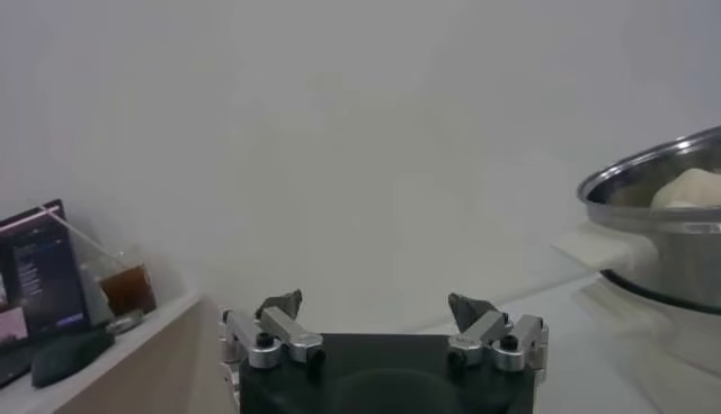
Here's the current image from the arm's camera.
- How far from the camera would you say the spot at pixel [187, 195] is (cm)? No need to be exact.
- around 69cm
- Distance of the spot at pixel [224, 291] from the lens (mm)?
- around 714mm
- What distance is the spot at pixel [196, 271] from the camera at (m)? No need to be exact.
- around 0.71m
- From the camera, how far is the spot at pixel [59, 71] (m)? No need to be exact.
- around 0.67m
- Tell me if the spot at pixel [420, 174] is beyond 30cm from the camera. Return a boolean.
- true
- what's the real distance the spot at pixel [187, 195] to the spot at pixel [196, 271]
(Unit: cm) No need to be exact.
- around 15cm
